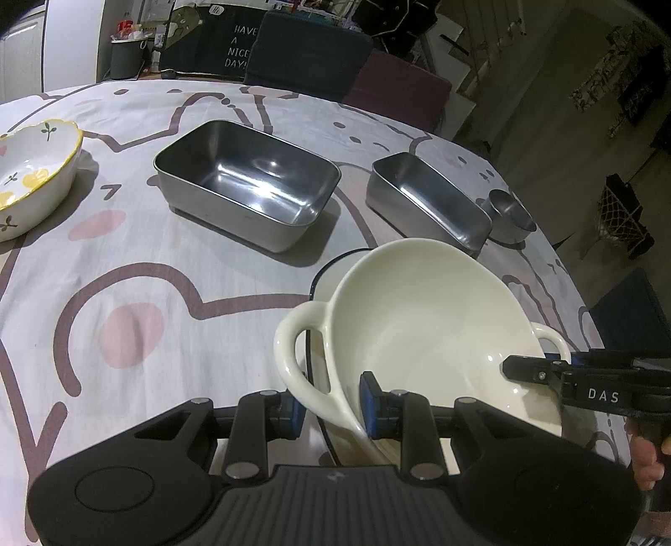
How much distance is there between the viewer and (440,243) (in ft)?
0.669

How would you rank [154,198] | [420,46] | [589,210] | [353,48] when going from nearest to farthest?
[154,198] < [353,48] < [420,46] < [589,210]

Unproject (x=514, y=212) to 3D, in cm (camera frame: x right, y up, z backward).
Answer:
(28.7, 15.1, -42.4)

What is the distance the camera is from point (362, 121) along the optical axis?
1.504 feet

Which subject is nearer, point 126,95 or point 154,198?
point 154,198

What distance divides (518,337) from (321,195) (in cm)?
20.2

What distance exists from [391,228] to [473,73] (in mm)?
2301

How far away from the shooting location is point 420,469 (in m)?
0.060

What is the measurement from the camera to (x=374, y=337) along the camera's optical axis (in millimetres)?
190

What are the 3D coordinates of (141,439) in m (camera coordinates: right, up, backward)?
(-0.049, -0.034, -0.064)

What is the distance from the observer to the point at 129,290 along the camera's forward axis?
17.6 cm

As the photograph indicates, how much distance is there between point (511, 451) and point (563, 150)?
9.389 ft

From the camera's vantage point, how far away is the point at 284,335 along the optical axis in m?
0.133

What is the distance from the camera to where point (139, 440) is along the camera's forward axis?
0.063 meters

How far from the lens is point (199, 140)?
23.1cm

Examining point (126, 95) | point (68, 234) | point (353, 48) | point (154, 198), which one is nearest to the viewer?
point (68, 234)

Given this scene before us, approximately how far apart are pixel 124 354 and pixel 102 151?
0.233 m

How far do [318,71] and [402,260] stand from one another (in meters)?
1.026

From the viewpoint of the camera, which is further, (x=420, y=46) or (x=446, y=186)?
(x=420, y=46)

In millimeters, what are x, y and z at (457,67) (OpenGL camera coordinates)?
(852, 1656, -1577)

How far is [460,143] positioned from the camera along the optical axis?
2.396 metres

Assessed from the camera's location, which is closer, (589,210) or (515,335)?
(515,335)

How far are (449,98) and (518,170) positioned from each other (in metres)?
1.031
